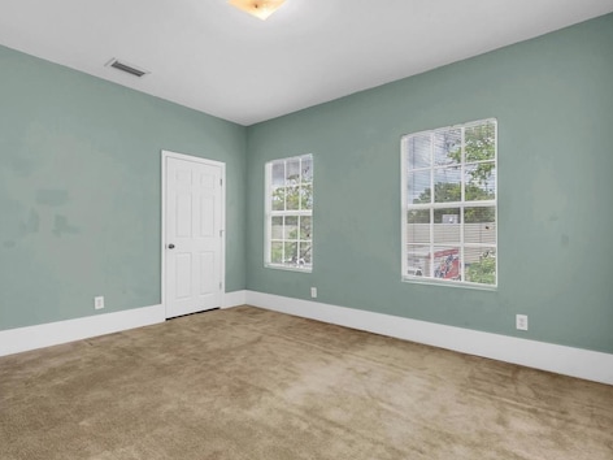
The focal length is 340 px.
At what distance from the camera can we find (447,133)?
11.3 feet

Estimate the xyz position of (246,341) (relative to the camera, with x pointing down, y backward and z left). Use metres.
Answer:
(1.16, -3.58, 0.63)

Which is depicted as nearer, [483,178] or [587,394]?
[587,394]

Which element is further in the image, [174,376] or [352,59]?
[352,59]

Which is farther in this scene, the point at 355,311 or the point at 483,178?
the point at 355,311

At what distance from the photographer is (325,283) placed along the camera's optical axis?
14.5 ft

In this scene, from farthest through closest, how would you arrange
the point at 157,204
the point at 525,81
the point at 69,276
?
the point at 157,204 > the point at 69,276 > the point at 525,81

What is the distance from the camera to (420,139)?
3.66 m

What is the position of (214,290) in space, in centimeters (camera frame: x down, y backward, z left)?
(87, -495, 132)

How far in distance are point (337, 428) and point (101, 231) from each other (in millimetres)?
3270

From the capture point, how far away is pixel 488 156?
3210 millimetres

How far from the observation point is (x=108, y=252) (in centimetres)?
388

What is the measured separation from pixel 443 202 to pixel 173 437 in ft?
9.88

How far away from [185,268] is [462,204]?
138 inches

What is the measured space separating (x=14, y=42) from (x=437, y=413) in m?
4.57

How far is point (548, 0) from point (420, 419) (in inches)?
119

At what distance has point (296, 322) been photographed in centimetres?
428

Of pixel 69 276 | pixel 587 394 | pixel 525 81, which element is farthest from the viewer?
pixel 69 276

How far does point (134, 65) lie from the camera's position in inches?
138

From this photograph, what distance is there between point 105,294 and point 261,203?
2366mm

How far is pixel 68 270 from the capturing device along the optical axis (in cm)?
356

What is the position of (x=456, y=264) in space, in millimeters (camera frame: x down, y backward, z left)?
(340, -3380, -1486)

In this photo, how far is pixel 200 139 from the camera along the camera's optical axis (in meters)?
4.81
